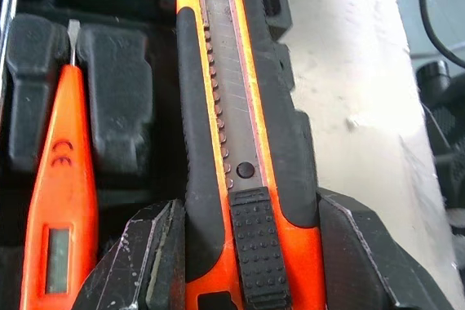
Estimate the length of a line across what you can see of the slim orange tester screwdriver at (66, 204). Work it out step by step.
Actual size ~ 1.7 cm
Edge pixels: (31, 201), (97, 207)
Size in pixels = sqrt((97 - 31)**2 + (207 - 201)**2) = 66 px
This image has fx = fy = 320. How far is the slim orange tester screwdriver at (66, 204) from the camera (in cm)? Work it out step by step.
Distance from the camera = focal length * actual size / size in pixels = 320 * 1.7 / 66 = 8.2 cm
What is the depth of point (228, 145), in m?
0.103
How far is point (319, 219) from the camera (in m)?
0.095
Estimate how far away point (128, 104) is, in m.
0.100
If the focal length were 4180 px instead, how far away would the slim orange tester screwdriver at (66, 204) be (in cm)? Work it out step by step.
Distance from the camera = focal length * actual size / size in pixels = 4180 * 1.7 / 66 = 107.7 cm
